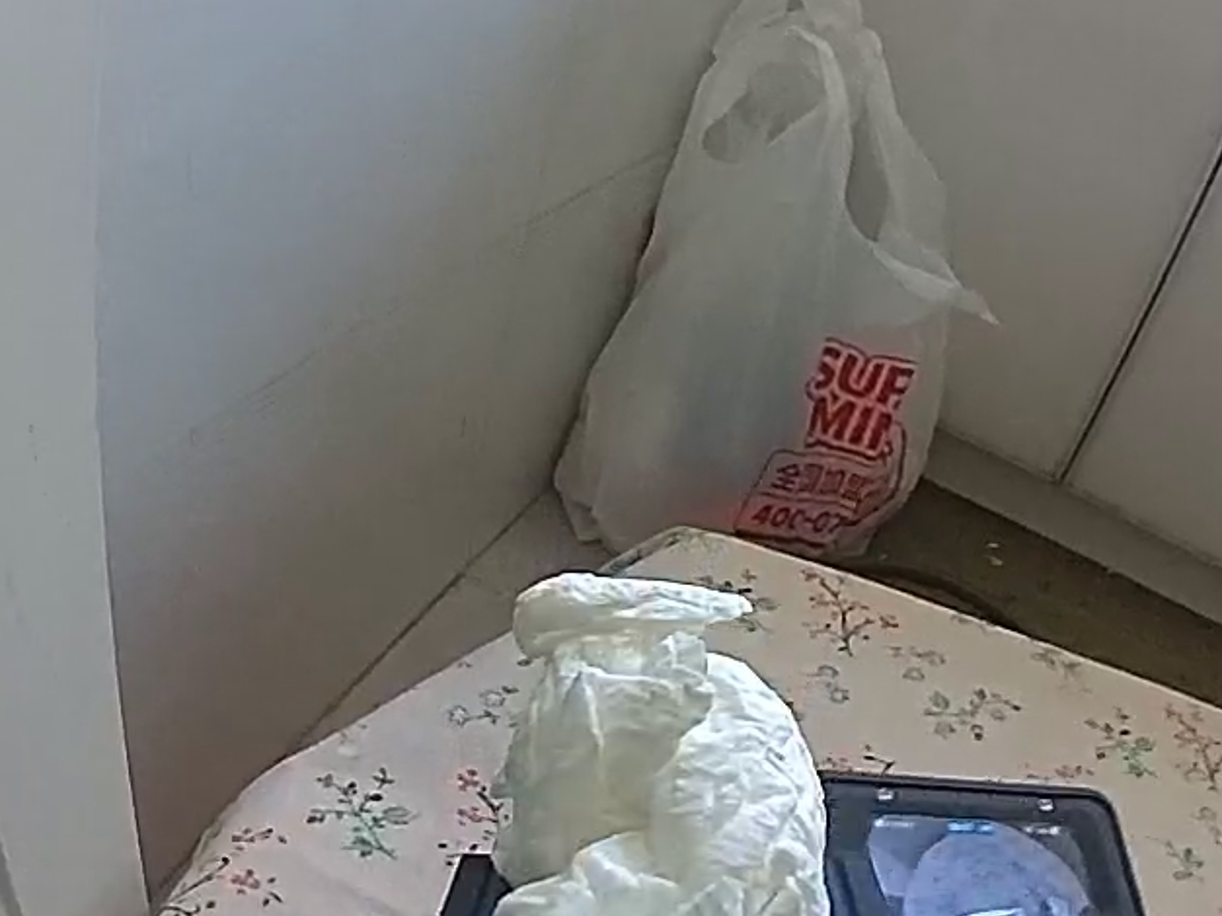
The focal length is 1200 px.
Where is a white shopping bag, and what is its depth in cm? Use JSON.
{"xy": [764, 386], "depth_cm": 88.3}
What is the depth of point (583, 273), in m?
0.844
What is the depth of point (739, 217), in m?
0.832
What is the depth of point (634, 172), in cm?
83.8
